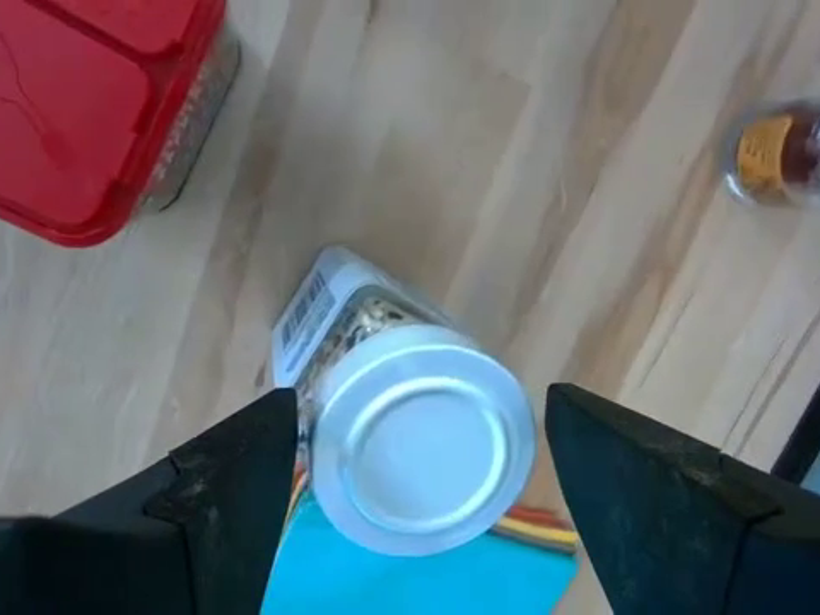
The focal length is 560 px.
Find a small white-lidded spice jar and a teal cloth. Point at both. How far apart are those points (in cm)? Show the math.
Small white-lidded spice jar: pixel (415, 407), depth ≈ 9.6 cm
Teal cloth: pixel (494, 578), depth ≈ 23.3 cm
Offset in the image plane ≈ 10.7 cm
Depth offset = 23.3 - 9.6 = 13.7 cm
Straight-line distance = √(offset in the image plane² + depth offset²) = √(10.7² + 13.7²) = 17.4 cm
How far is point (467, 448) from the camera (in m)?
0.10
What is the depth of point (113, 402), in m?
0.20
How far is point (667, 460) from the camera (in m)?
0.07
